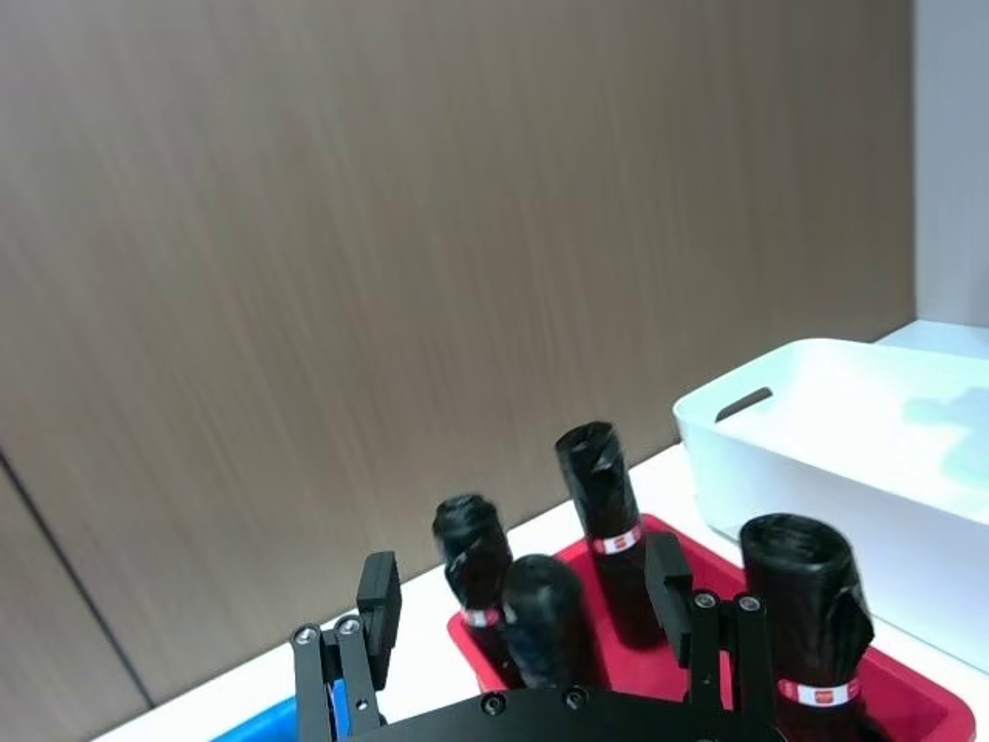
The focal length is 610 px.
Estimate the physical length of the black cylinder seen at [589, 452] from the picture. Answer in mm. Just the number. 161
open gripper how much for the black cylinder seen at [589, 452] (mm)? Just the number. 36
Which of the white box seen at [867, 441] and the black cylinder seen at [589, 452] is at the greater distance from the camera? white box
